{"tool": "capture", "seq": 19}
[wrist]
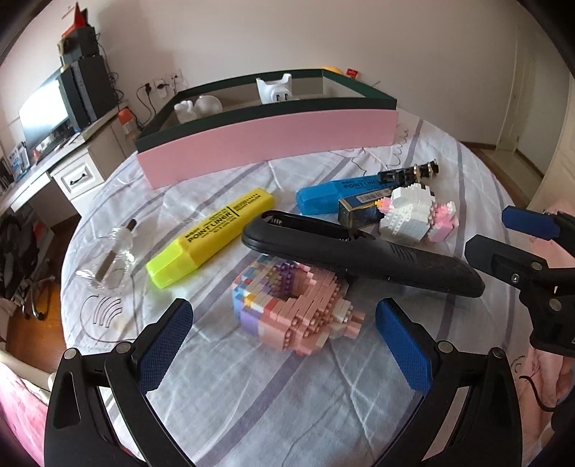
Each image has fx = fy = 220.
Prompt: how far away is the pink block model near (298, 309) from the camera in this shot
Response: 8.8 centimetres

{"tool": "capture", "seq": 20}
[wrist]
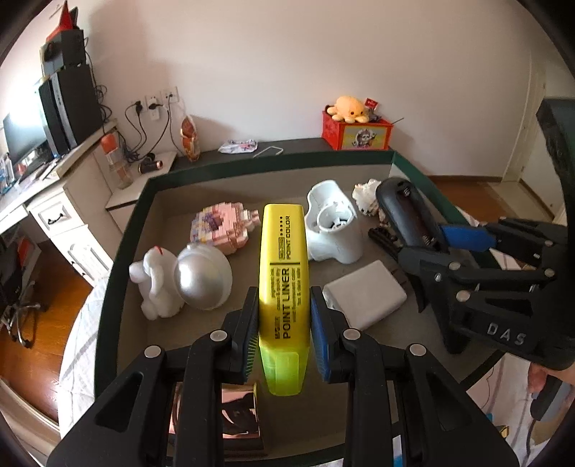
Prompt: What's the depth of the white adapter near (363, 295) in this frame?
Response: 13.8 centimetres

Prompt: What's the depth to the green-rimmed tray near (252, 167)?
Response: 21.0 centimetres

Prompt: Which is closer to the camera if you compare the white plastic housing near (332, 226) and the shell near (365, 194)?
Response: the white plastic housing

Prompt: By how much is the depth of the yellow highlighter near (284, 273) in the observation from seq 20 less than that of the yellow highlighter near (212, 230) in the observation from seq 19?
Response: 3.3 centimetres

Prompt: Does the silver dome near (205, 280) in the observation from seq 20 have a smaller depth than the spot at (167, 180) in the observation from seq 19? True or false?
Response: true

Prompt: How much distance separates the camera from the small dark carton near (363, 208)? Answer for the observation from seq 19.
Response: 13.8 centimetres

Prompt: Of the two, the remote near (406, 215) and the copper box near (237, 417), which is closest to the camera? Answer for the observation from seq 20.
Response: the copper box

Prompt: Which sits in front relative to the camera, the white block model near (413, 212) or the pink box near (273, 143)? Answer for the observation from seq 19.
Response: the white block model

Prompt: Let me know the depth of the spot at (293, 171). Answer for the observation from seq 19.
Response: 19.7 centimetres

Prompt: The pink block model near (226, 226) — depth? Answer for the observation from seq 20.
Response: 17.7 centimetres

